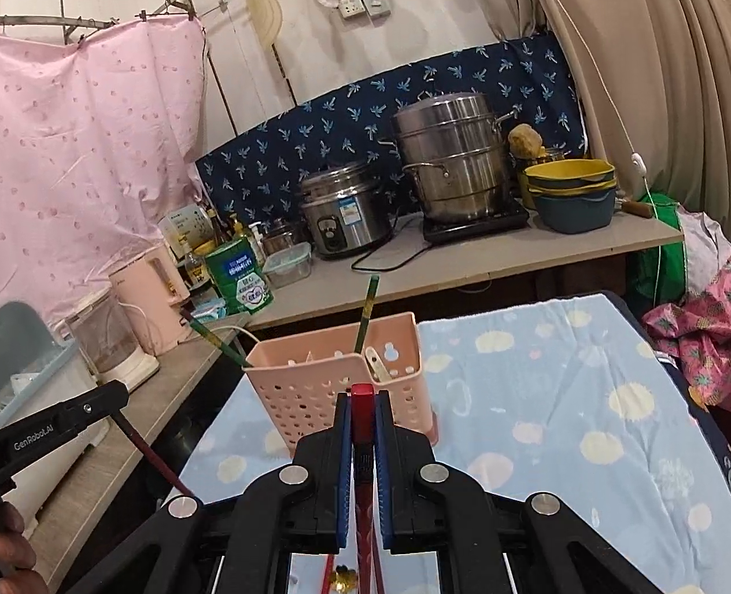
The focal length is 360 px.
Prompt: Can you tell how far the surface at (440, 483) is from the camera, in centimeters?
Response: 7.3 cm.

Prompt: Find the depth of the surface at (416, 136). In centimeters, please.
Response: 81.6 cm.

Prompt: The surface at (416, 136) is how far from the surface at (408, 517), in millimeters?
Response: 879 mm.

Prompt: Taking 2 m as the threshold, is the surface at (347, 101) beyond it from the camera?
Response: No.

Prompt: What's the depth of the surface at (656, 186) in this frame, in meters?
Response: 0.904 m.

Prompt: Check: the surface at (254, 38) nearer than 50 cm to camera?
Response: No.

